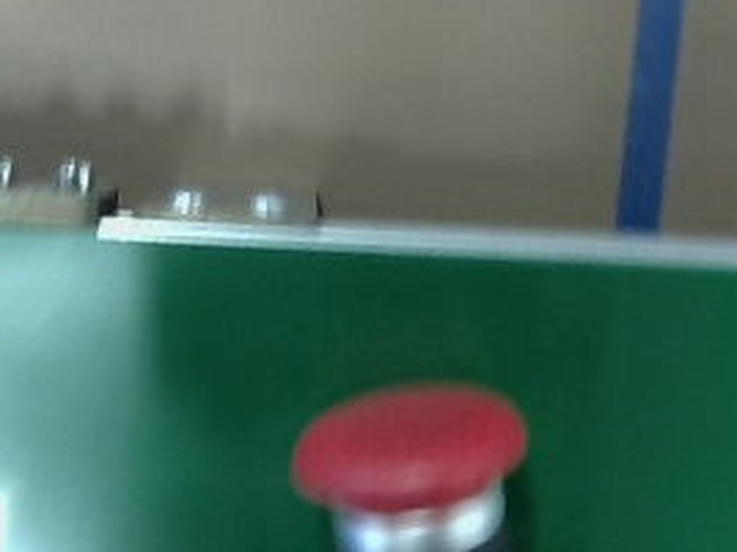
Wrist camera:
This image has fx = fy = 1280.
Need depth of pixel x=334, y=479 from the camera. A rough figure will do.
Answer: Roughly 234 mm from the viewpoint.
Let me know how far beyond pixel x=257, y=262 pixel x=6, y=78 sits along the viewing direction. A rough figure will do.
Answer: 62 mm behind.
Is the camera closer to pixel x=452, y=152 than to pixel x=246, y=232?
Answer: no
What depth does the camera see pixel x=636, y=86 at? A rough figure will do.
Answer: 299 mm or so.
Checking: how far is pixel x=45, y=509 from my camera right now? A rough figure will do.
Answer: Around 239 mm.
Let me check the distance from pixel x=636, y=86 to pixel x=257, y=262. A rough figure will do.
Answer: Close to 113 mm.
